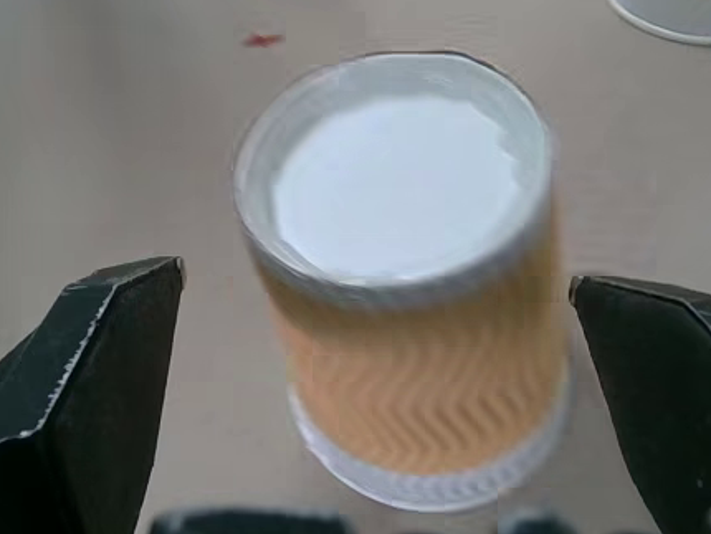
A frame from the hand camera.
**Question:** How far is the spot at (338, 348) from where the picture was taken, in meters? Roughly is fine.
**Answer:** Approximately 0.12m.

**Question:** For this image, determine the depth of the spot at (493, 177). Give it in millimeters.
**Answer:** Approximately 111mm.

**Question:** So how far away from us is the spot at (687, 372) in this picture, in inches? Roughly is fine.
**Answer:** Around 3in.

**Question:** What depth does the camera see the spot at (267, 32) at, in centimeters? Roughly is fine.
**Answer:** The camera is 28cm from the spot at (267, 32).

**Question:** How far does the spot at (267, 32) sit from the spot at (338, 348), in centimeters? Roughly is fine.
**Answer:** The distance is about 20cm.

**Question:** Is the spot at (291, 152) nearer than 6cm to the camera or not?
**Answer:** no

